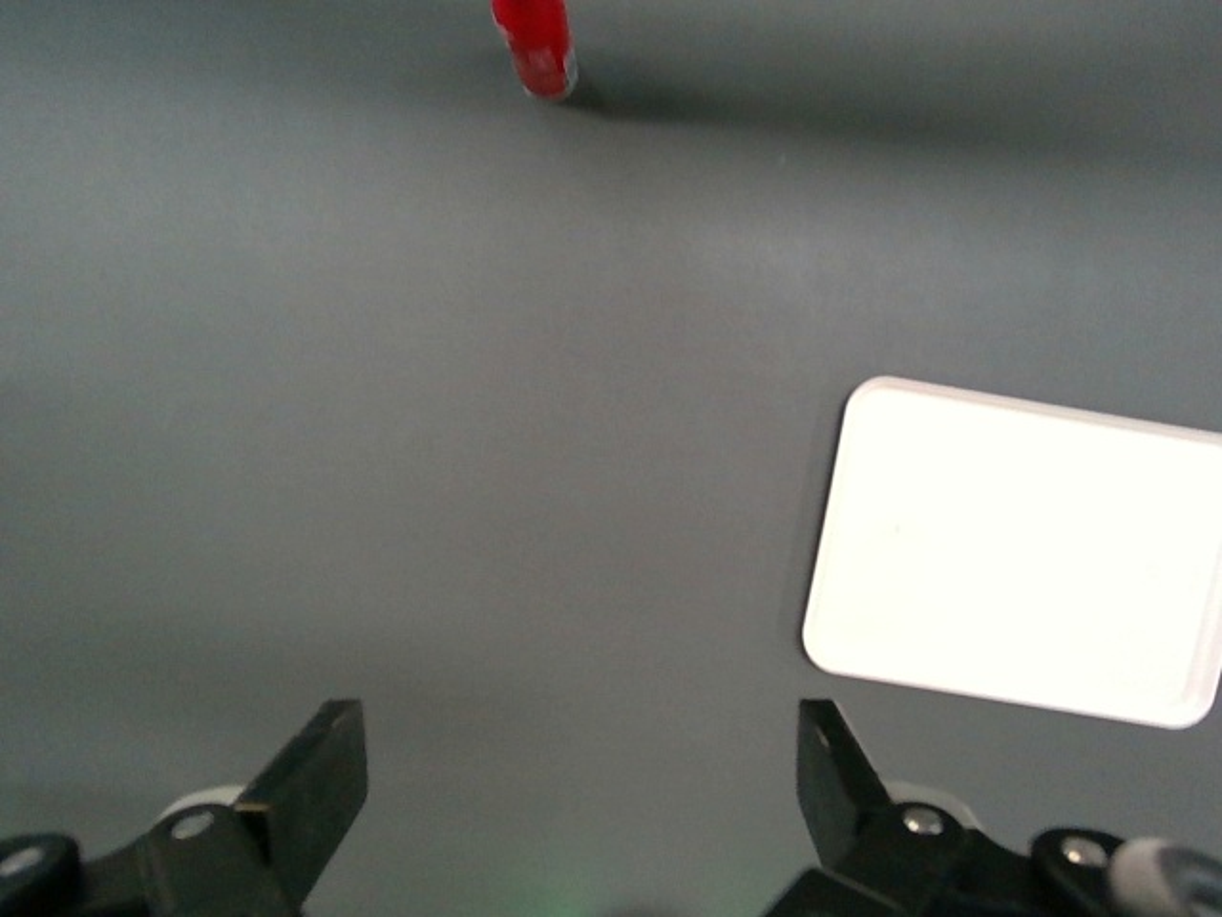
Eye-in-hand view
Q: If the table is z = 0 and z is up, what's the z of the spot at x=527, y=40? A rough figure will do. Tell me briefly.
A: Its height is 101 mm.
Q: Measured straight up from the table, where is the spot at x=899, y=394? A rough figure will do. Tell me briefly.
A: Its height is 0 mm.
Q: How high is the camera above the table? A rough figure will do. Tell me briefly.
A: The camera is at 644 mm.
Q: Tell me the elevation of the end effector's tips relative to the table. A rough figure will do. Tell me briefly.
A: The tips are 492 mm up.
